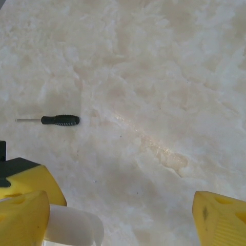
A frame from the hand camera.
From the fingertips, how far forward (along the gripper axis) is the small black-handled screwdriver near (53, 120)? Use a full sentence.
The approach-axis offset between the TCP and the small black-handled screwdriver near (53, 120) is 0.25 metres.
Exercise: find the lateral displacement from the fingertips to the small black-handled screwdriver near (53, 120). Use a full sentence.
The lateral move that lines the hand up with the small black-handled screwdriver near (53, 120) is 0.11 metres left.
